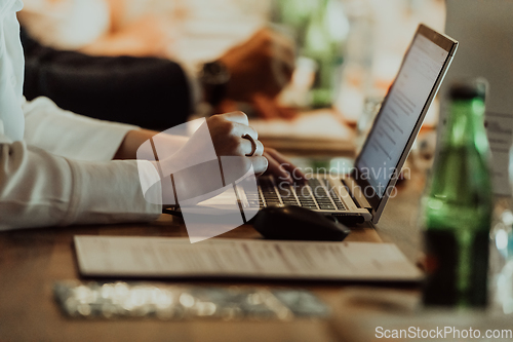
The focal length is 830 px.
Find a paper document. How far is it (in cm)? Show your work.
Position in the image: (241, 260)
Opposite edges: (78, 254), (420, 272)
Apparent size = sqrt((420 - 78)**2 + (272 - 254)**2) = 342 px
Physical size ~ 29.2 cm
Distance = focal length * physical size / apparent size = 830 * 29.2 / 342 = 70.9 cm
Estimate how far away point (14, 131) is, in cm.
88.7
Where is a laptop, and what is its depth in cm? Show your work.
Position in the image: (379, 142)
Opposite edges: (317, 210), (457, 43)
Apparent size = sqrt((457 - 317)**2 + (210 - 43)**2) = 218 px
Physical size ~ 23.5 cm
Distance = focal length * physical size / apparent size = 830 * 23.5 / 218 = 89.5 cm
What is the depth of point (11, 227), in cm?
76.2
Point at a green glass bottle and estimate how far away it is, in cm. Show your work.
Position in the image: (460, 205)
Opposite edges: (454, 306), (468, 84)
Apparent size = sqrt((468 - 454)**2 + (306 - 84)**2) = 222 px
Physical size ~ 17.8 cm
Distance = focal length * physical size / apparent size = 830 * 17.8 / 222 = 66.5 cm
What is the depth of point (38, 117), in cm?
99.5
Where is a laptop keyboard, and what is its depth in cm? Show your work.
Position in the image: (298, 195)
Opposite edges: (248, 198), (340, 199)
Apparent size = sqrt((340 - 248)**2 + (199 - 198)**2) = 92 px
Physical size ~ 9.9 cm
Distance = focal length * physical size / apparent size = 830 * 9.9 / 92 = 89.3 cm
